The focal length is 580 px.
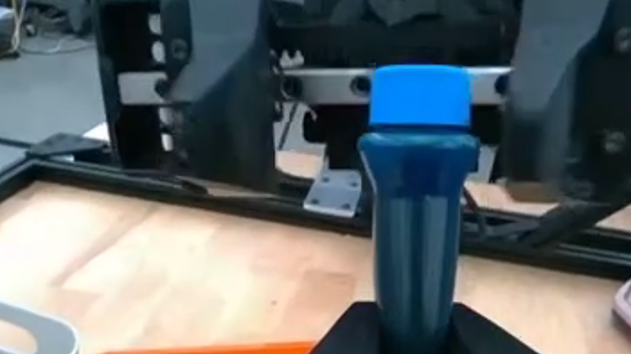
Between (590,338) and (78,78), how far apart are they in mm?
3636

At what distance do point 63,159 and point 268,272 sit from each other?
272mm

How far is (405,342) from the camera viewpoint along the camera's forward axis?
0.301 feet

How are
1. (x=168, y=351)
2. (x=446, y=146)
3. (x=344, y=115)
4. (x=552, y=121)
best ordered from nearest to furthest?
(x=446, y=146) → (x=552, y=121) → (x=344, y=115) → (x=168, y=351)

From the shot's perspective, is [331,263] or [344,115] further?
[331,263]

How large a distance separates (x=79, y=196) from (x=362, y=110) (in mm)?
482

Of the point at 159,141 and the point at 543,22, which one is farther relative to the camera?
the point at 159,141

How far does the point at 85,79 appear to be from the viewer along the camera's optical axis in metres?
3.584

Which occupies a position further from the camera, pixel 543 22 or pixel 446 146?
pixel 543 22

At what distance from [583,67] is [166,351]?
0.264m

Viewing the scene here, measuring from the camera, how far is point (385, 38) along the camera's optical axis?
6.92 inches

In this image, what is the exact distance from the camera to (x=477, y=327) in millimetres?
90

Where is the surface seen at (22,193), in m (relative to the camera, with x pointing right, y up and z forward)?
(-0.285, -0.017, 0.585)

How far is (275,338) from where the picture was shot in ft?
1.372

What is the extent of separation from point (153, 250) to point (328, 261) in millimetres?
152

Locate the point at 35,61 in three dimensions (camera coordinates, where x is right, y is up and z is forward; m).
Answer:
(-1.762, 0.718, 3.837)

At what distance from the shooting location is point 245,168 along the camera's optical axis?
0.148m

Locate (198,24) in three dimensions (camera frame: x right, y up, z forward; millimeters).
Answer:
(-31, 41, 163)

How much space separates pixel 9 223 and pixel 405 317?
524mm

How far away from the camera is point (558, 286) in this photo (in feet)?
1.661

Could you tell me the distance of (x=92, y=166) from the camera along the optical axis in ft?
2.007

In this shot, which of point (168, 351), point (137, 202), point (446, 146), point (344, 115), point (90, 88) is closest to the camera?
point (446, 146)

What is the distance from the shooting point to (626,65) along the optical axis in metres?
0.136
